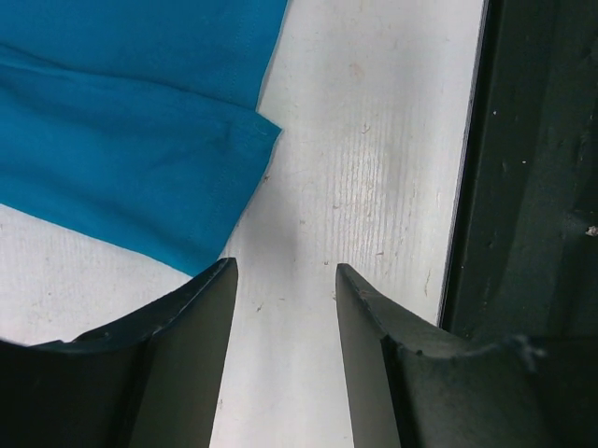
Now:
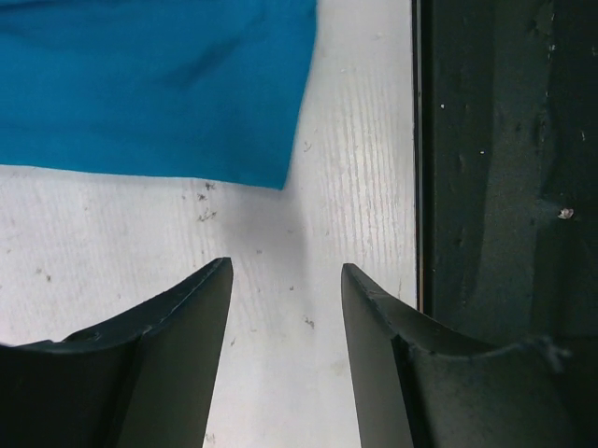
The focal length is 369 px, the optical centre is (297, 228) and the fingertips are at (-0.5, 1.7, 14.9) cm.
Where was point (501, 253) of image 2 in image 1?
[527, 260]
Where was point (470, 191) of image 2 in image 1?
[507, 197]
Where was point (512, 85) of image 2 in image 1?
[560, 104]
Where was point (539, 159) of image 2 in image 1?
[576, 176]
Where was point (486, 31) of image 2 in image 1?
[544, 51]
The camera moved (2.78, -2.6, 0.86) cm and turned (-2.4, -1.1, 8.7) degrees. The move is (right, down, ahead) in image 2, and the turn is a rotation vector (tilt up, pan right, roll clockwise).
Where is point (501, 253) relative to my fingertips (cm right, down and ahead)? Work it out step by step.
Match in image 1: (527, 260)
Lens distortion: small
Corrected for the turn = (527, 260) rotated by (2.4, 1.1, -8.7) degrees = (538, 209)
Disparity in y = 209 − 253 = -44 px
Pixels from centre = 209 − 228 = -19 px
Depth = (focal length × move down − pixels from centre × move ahead) ÷ disparity = (369 × (-2.6) − (-19) × 0.86) ÷ (-44) = (-959.4 − (-16.34)) ÷ (-44) = -943.06 ÷ (-44) = 21.4 cm
Right of the camera ≈ 12.0 cm
Down from the camera ≈ 1.5 cm
Offset = (right, down, depth) − fingertips = (12.0, 1.5, 21.4) − (-0.5, 1.7, 14.9) = (12.5, -0.2, 6.5) cm
Between the fingers? no
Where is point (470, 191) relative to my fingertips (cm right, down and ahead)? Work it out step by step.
Match in image 1: (507, 197)
Lens distortion: small
Corrected for the turn = (507, 197) rotated by (2.4, 1.1, -8.7) degrees = (509, 148)
Disparity in y = 148 − 191 = -43 px
Pixels from centre = 148 − 228 = -80 px
Depth = (focal length × move down − pixels from centre × move ahead) ÷ disparity = (369 × (-2.6) − (-80) × 0.86) ÷ (-43) = (-959.4 − (-68.8)) ÷ (-43) = -890.6 ÷ (-43) = 20.7 cm
Right of the camera = (x − centre x) × depth ÷ focal length = (470 − 297) × 20.7 ÷ 369 = 9.7 cm
Down from the camera = (y − centre y) × depth ÷ focal length = (191 − 228) × 20.7 ÷ 369 = -2.1 cm
Offset = (right, down, depth) − fingertips = (9.7, -2.1, 20.7) − (-0.5, 1.7, 14.9) = (10.2, -3.8, 5.8) cm
Between the fingers? no
